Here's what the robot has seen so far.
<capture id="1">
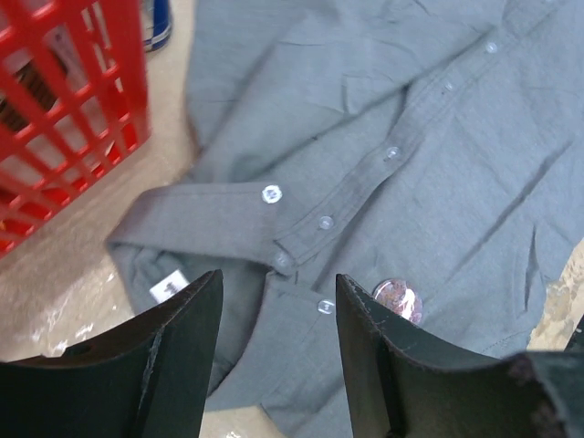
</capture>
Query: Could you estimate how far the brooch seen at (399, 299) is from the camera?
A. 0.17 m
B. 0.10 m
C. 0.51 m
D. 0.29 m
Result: D.
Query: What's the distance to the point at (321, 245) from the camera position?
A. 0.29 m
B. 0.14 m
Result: A.
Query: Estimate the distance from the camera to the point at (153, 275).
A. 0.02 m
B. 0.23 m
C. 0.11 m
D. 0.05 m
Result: B.
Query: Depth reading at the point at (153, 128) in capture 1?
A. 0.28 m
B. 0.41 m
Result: A.
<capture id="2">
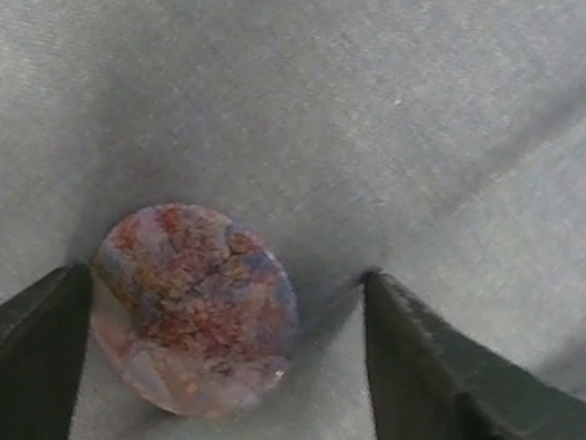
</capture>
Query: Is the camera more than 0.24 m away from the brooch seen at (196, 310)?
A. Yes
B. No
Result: B.
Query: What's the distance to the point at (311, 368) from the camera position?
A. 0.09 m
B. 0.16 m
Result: B.
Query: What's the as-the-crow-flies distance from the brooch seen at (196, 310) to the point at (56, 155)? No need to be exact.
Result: 0.04 m
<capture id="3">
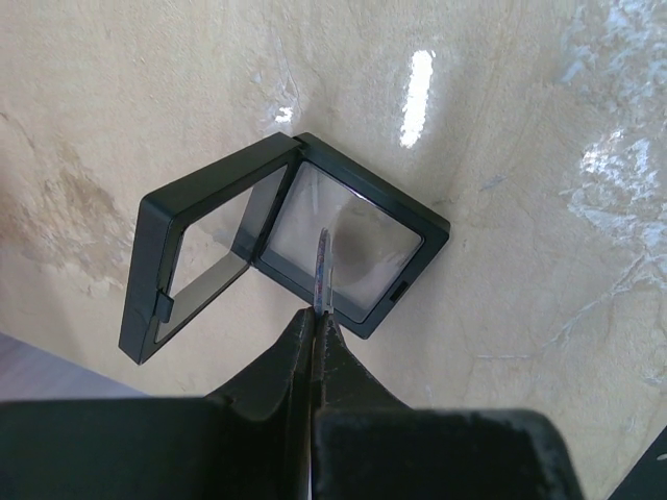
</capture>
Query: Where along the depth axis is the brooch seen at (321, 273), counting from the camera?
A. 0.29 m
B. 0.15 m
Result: B.
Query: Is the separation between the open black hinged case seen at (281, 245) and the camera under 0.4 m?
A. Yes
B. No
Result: A.
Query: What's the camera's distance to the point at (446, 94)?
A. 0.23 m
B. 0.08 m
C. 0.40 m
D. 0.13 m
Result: D.
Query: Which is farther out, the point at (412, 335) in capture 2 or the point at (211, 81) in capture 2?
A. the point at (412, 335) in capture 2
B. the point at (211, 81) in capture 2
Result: B.
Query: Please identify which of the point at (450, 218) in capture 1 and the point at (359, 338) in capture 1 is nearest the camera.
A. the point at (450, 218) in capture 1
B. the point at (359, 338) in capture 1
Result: B.
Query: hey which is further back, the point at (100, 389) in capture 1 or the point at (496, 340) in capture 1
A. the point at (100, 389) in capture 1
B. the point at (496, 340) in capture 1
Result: B.
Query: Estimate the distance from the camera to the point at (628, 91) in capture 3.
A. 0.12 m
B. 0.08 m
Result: A.
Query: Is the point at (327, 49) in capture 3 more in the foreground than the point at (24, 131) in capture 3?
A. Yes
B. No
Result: A.
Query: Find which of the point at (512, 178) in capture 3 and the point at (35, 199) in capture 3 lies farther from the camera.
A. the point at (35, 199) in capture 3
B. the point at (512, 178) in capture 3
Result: A.
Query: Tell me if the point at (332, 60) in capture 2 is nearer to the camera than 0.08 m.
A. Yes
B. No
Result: B.
